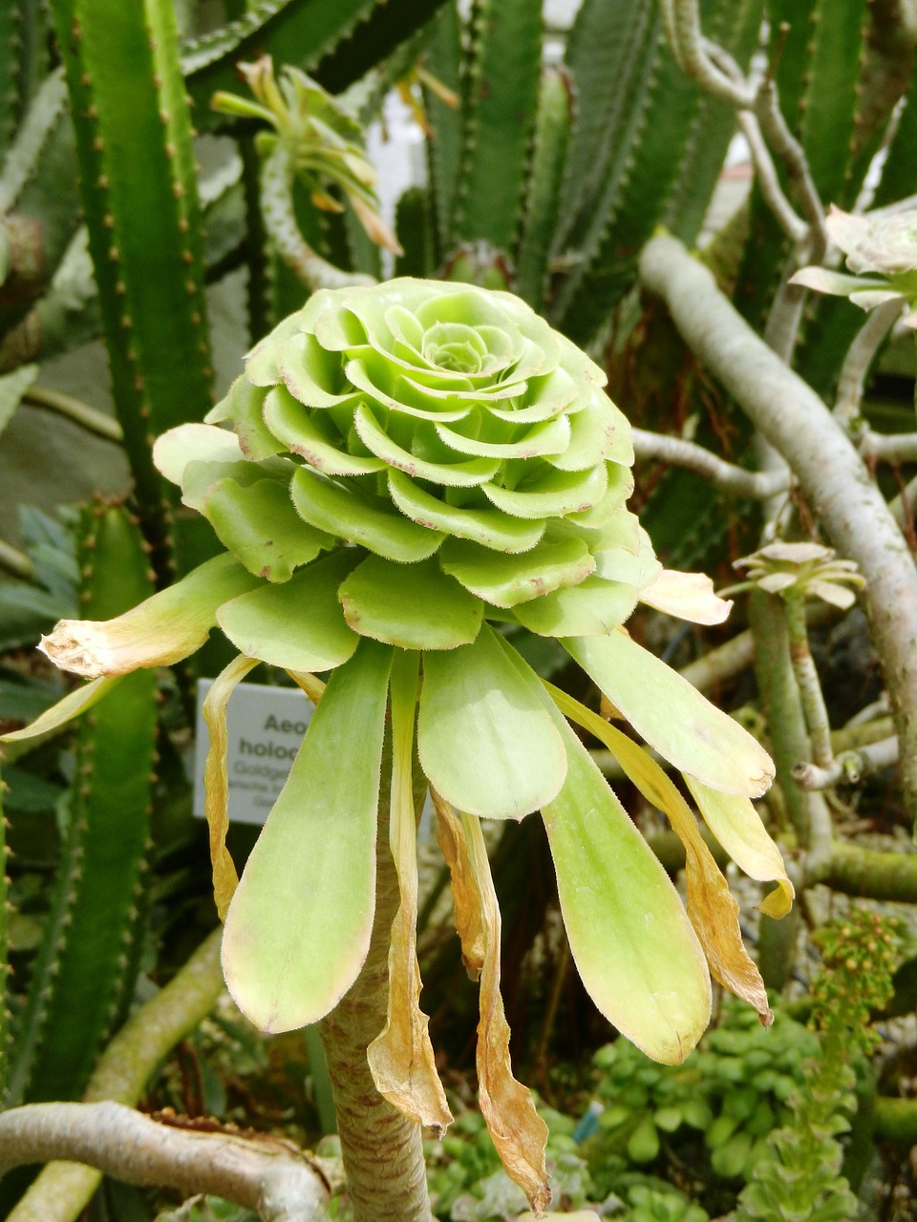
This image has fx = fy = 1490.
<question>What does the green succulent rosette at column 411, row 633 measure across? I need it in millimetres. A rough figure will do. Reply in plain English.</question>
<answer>Somewhere near 204 mm.</answer>
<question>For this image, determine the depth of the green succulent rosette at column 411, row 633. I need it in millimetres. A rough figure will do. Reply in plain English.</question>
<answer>I'd say 456 mm.</answer>
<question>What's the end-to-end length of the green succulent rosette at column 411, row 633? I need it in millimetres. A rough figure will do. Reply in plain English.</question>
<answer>around 290 mm</answer>
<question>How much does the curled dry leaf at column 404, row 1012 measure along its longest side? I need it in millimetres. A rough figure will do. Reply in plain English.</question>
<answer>Around 140 mm long.</answer>
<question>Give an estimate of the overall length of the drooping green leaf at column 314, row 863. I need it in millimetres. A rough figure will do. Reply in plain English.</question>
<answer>About 120 mm.</answer>
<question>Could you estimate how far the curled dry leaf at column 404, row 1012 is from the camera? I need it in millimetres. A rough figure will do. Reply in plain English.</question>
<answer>The curled dry leaf at column 404, row 1012 sits about 449 mm away.</answer>
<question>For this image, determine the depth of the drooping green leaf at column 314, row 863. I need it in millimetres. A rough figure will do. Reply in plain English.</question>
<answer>Estimated at 453 mm.</answer>
